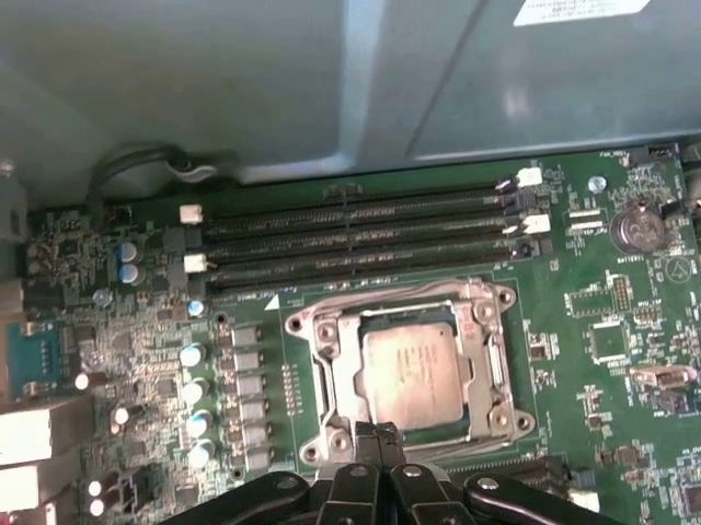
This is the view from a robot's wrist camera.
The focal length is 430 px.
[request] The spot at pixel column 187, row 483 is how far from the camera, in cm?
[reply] 18.2
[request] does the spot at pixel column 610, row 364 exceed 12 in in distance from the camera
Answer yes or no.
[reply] No
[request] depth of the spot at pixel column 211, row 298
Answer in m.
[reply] 0.187
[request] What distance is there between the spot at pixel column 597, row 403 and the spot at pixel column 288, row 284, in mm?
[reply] 148
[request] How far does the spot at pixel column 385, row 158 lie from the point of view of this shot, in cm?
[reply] 18.4
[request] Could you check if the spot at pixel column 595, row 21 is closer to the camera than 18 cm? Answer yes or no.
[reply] Yes
